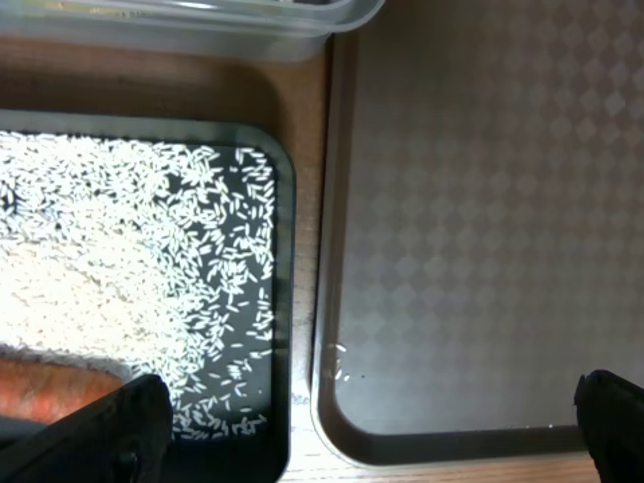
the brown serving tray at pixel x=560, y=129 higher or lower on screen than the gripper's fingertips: higher
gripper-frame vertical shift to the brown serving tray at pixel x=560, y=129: 18 mm up
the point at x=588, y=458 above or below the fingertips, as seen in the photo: below
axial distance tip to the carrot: 83 mm
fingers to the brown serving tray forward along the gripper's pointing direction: 197 mm
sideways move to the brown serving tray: 115 mm to the right
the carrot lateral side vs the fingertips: left
